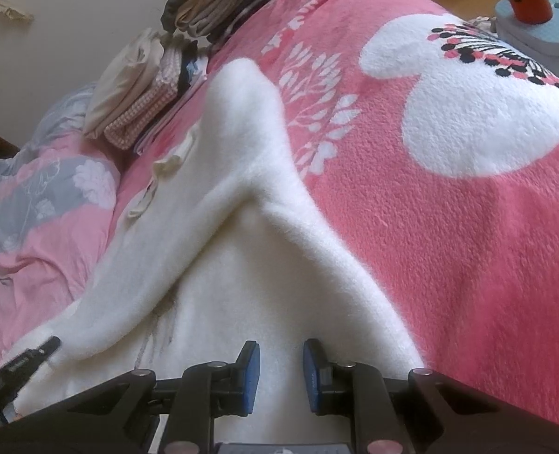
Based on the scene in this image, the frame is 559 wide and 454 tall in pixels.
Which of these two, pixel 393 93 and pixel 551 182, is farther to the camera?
pixel 393 93

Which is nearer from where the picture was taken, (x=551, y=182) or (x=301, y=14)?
(x=551, y=182)

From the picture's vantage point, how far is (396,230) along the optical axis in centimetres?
14.9

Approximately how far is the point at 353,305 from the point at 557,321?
75mm

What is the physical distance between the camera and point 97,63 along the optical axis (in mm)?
1413

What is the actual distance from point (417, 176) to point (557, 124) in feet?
0.241

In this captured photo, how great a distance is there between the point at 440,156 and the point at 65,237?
25.66 inches

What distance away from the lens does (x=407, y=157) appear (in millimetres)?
164

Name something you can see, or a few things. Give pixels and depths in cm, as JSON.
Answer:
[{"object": "white fleece garment", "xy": [249, 170], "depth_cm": 19.8}, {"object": "pink fleece blanket", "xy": [496, 250], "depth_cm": 11.1}]

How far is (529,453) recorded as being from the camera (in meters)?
0.043

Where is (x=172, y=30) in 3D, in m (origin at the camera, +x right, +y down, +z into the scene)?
(-0.236, -0.446, 0.672)

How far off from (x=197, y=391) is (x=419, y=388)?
54 millimetres

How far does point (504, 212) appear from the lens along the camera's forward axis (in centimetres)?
11.4

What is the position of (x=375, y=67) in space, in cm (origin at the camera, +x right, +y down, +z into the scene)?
(6.7, -11.4, 22.5)

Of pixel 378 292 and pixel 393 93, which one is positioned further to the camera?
pixel 393 93

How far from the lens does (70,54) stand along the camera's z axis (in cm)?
134.9

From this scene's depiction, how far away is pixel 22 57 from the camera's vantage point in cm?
128.8

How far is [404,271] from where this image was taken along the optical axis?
136 millimetres
